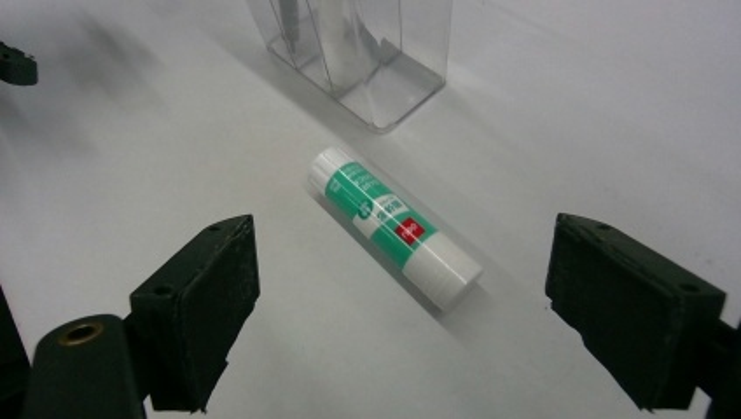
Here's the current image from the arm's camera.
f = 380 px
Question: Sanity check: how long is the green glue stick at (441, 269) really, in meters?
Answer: 0.095 meters

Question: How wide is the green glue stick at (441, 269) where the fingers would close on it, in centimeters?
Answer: 2.3 centimeters

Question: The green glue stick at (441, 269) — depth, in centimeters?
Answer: 15.8 centimeters

